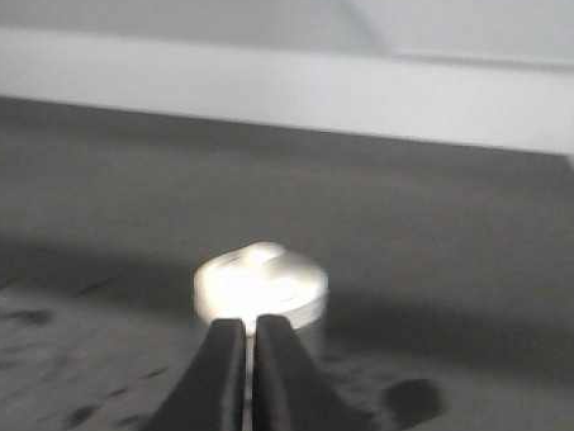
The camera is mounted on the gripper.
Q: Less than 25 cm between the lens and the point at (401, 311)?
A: nope
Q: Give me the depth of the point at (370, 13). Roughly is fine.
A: Looks like 86 cm.
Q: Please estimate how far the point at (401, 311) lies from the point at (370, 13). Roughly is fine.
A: My estimate is 48 cm.
